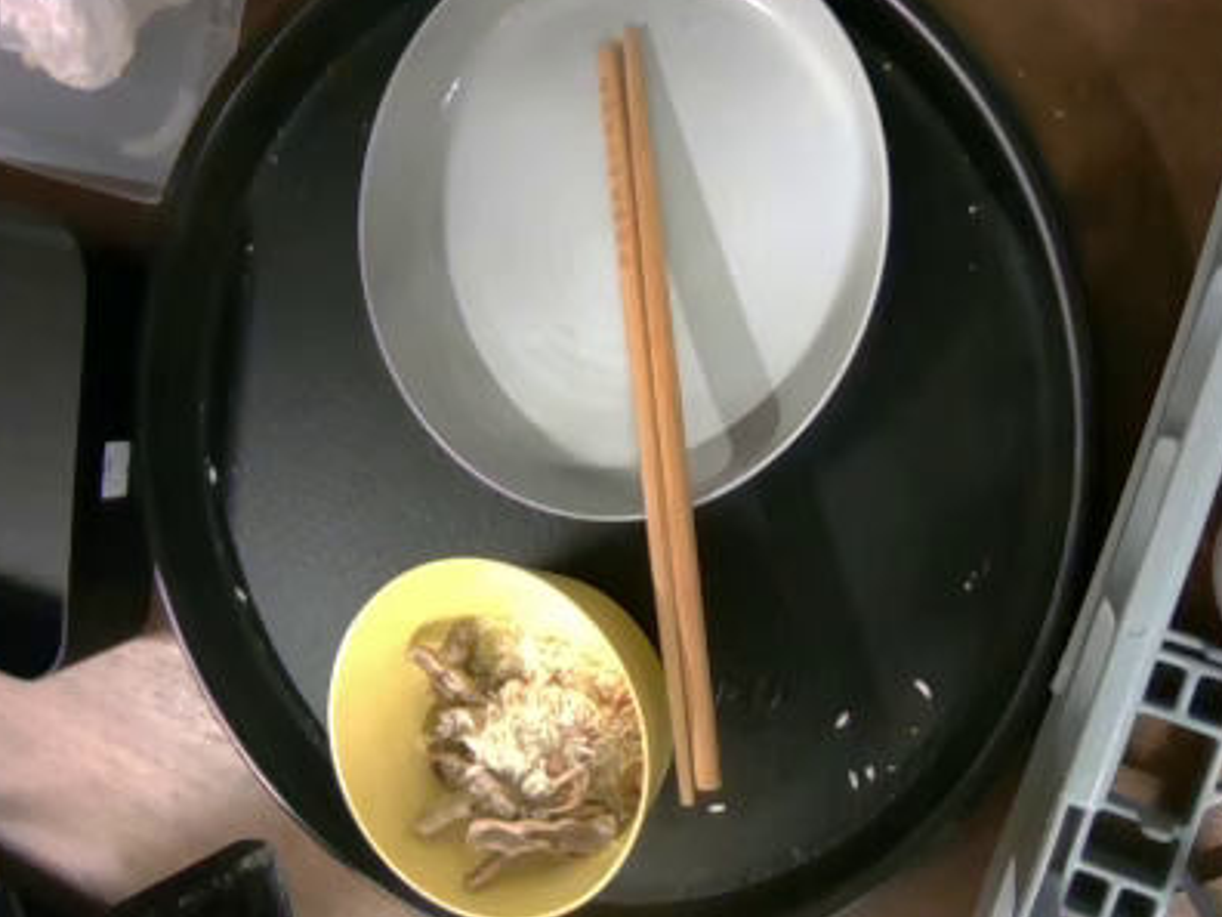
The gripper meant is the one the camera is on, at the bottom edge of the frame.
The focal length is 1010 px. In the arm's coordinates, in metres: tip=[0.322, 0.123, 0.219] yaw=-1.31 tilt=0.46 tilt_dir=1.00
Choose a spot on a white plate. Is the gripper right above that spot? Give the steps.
White plate: pixel (510, 257)
Going straight down, the gripper lands at: (1000, 587)
Error right in the picture ≈ -0.169 m
Error up in the picture ≈ 0.106 m
Picture right, in the arm's axes = (cos(yaw), sin(yaw)) = (cos(-1.31), sin(-1.31)) = (0.258, -0.966)
Picture up, in the arm's axes = (-sin(yaw), cos(yaw)) = (0.966, 0.258)
Move = error right * picture right + error up * picture up = -0.169 * (0.258, -0.966) + 0.106 * (0.966, 0.258) = (0.059, 0.191) m
New position = tip + move = (0.322, 0.123) + (0.059, 0.191) = (0.381, 0.314) m
Length of the move = sqrt(0.059^2 + 0.191^2) = 0.200 m
Lined up (within 0.02 m)? 0.200 >= 0.02, so no
